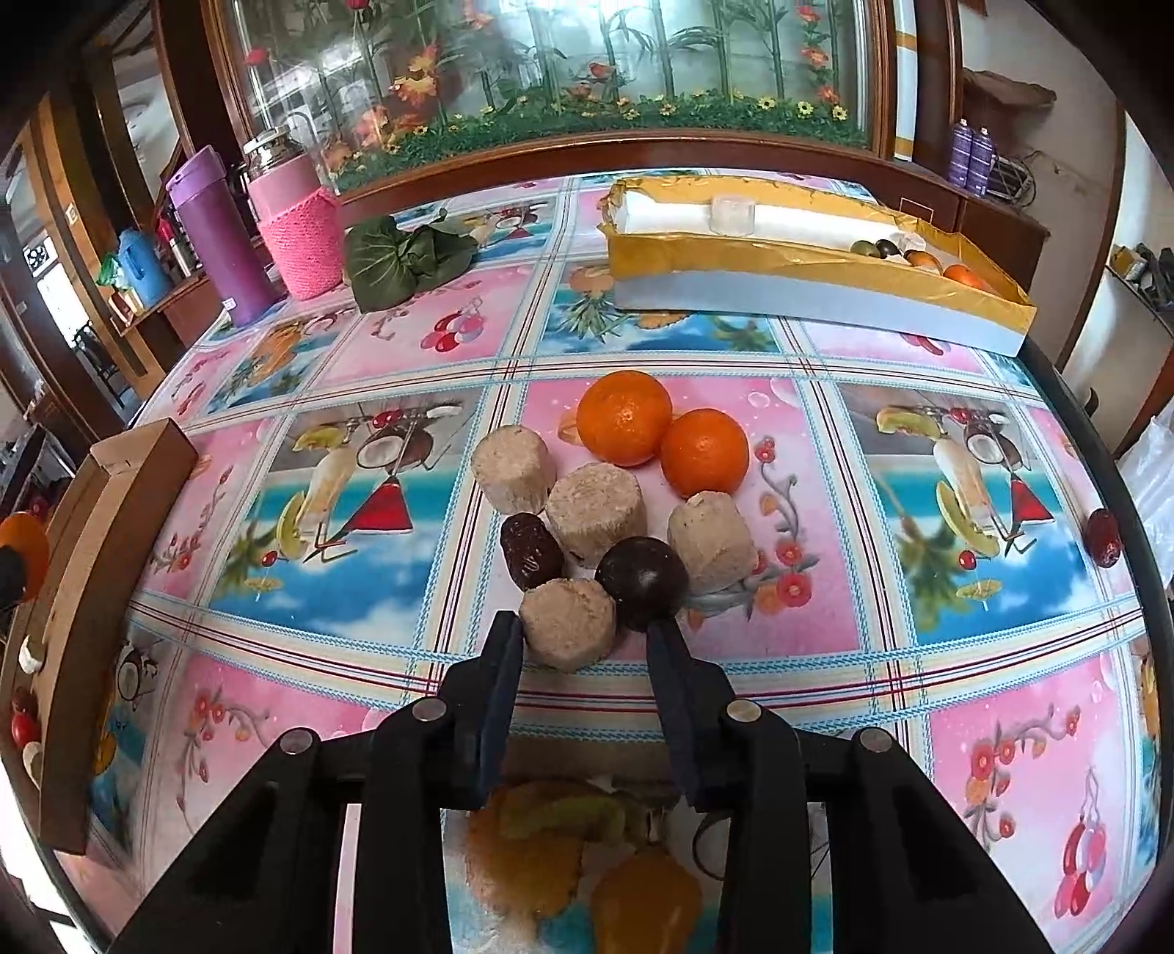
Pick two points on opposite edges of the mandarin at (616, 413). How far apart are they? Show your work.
Physical size ~ 3.2 cm
Opposite edges: (582, 397), (663, 435)
Size in pixels = sqrt((663 - 582)**2 + (435 - 397)**2) = 89 px
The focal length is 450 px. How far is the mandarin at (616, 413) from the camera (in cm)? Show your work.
Distance = focal length * physical size / size in pixels = 450 * 3.2 / 89 = 16.2 cm
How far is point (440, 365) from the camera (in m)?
0.229
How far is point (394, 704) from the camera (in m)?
0.126
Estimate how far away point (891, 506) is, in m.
0.143
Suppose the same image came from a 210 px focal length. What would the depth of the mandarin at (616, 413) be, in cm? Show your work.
Distance = focal length * physical size / size in pixels = 210 * 3.2 / 89 = 7.6 cm
